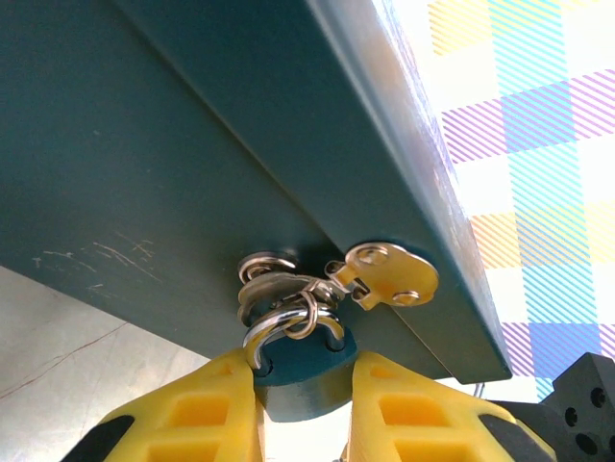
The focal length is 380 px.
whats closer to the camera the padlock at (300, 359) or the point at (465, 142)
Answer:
the padlock at (300, 359)
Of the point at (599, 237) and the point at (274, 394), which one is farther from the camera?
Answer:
the point at (599, 237)
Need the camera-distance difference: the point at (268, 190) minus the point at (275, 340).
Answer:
about -24 mm
